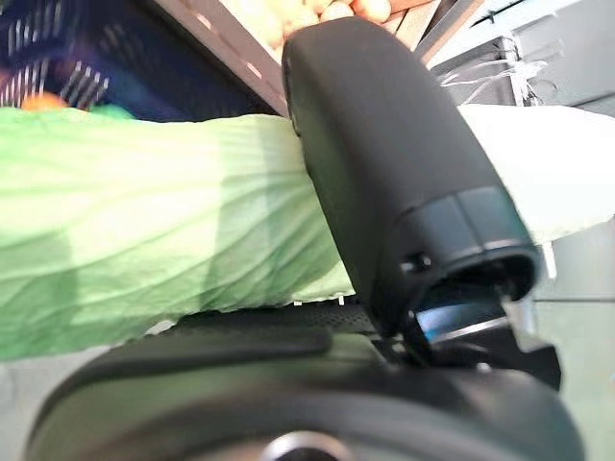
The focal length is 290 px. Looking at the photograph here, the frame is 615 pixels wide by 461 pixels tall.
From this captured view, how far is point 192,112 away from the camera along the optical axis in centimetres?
57.5

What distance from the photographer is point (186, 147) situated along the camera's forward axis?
0.327 ft

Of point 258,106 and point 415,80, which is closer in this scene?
point 415,80

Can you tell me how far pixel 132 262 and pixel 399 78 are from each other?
3.49 inches

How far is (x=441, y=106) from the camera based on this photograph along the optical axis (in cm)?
6.2

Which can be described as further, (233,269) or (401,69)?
(233,269)

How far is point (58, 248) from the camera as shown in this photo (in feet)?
0.27

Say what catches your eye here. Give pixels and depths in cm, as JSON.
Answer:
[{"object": "green leaves", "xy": [145, 259], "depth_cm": 8.9}]

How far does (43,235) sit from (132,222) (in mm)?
22

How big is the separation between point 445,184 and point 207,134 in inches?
3.30

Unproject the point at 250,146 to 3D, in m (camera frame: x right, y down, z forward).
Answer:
(-0.019, -0.028, 0.103)

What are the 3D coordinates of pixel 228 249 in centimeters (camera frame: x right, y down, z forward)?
(-2.5, 0.8, 9.7)

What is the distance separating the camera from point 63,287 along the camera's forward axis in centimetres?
8.4

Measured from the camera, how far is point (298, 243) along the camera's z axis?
0.10 meters

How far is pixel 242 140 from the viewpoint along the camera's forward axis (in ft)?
0.34

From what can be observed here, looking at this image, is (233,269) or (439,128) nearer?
(439,128)

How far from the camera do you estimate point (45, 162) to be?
84mm

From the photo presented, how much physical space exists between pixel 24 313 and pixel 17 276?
0.045ft
